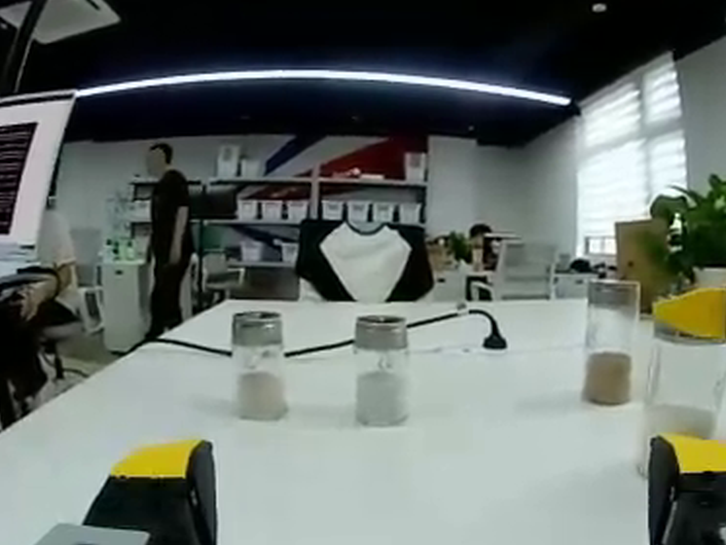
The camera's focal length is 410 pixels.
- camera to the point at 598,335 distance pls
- 13.2 inches
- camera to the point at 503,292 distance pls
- 99.3 inches
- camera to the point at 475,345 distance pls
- 24.0 inches
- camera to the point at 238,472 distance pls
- 9.5 inches
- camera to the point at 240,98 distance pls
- 173.5 inches
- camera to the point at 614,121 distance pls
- 124.5 inches
